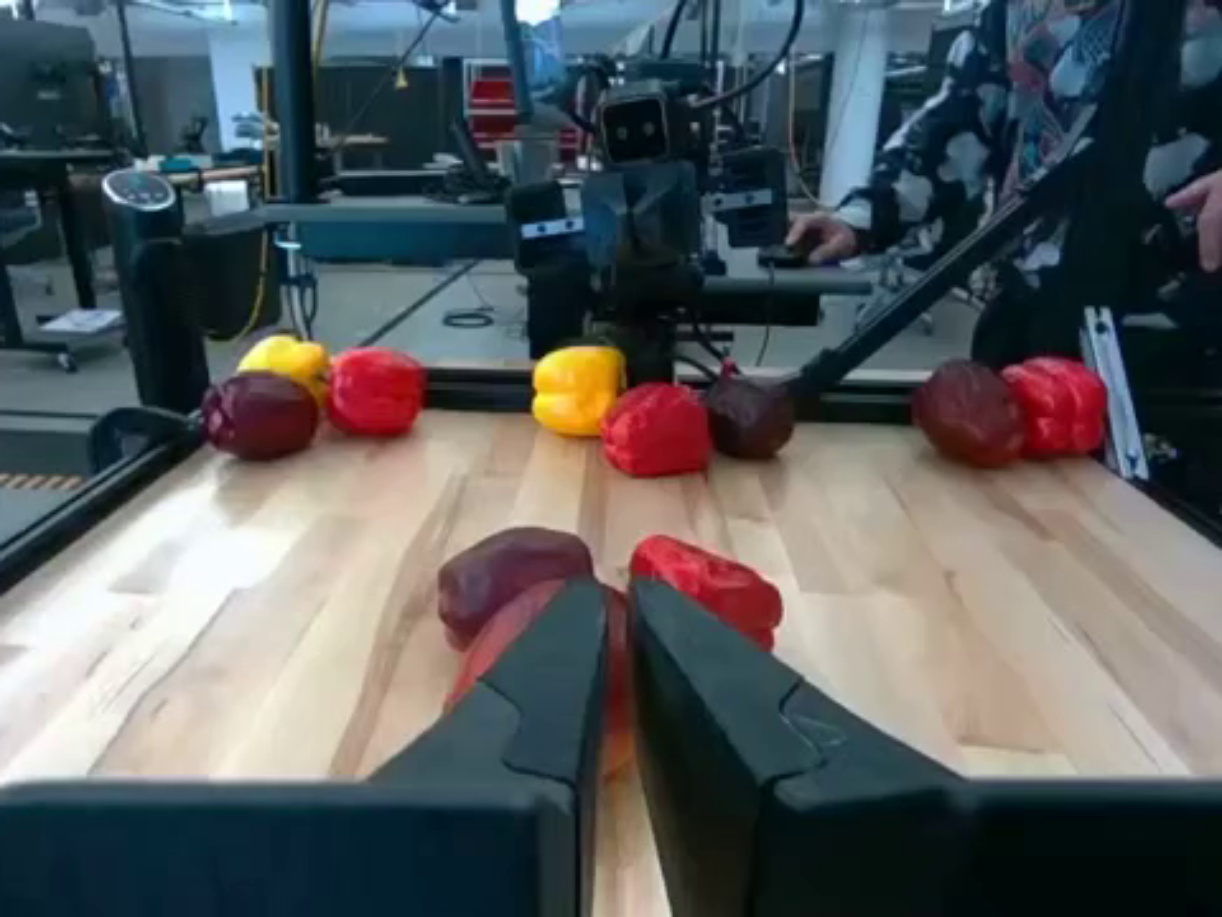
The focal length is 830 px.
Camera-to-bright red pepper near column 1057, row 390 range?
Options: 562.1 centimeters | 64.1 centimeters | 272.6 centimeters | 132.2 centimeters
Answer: 64.1 centimeters
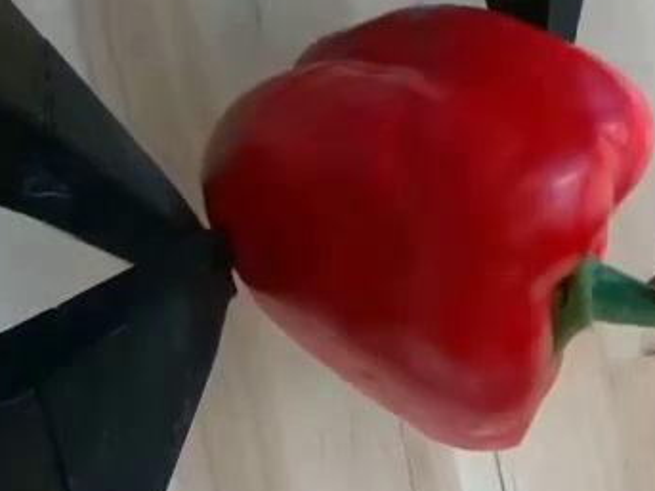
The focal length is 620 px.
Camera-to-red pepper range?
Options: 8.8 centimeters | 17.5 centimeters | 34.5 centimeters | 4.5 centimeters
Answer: 8.8 centimeters
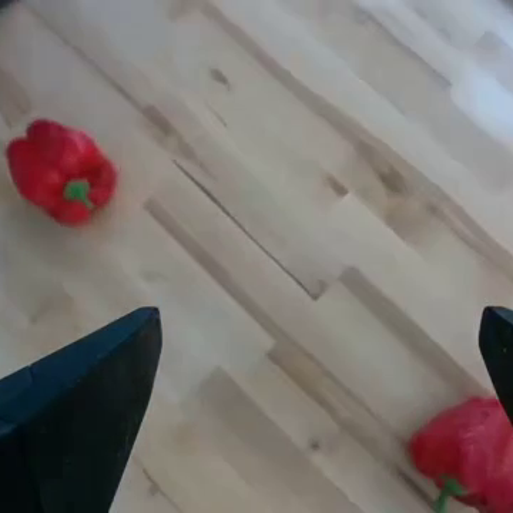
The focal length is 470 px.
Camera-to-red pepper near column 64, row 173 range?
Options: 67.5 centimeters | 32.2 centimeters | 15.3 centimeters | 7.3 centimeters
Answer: 32.2 centimeters
